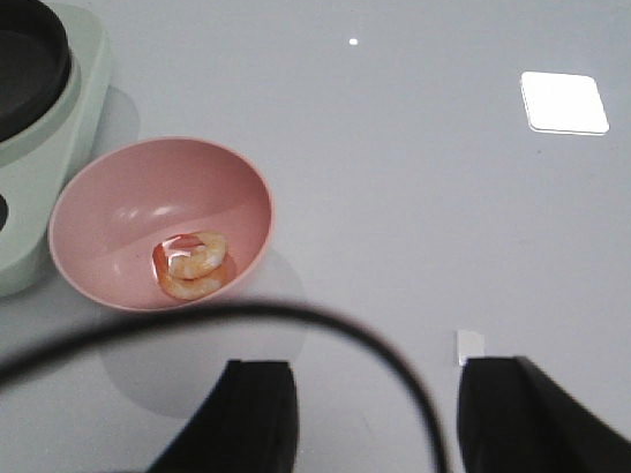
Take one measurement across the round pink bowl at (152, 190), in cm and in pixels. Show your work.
Physical size ≈ 11.4 cm
Edge pixels: (144, 140), (176, 306)
Size in pixels = √((176 - 144)² + (306 - 140)²) = 169 px
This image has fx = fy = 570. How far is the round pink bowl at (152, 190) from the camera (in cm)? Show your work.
Depth = focal length · physical size / size in pixels = 570 · 11.4 / 169 = 38.4 cm
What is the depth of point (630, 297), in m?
0.424
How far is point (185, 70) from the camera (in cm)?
51.5
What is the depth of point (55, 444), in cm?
33.5
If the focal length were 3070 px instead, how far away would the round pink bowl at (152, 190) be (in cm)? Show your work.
Depth = focal length · physical size / size in pixels = 3070 · 11.4 / 169 = 207.1 cm
